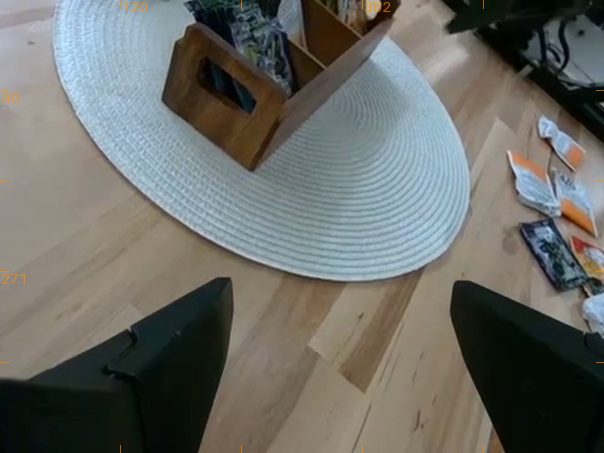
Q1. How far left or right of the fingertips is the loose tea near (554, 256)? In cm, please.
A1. From here, 22.7 centimeters right.

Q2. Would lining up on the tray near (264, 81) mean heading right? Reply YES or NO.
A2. NO

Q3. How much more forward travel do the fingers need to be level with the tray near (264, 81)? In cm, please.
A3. Looks like 15.9 centimeters.

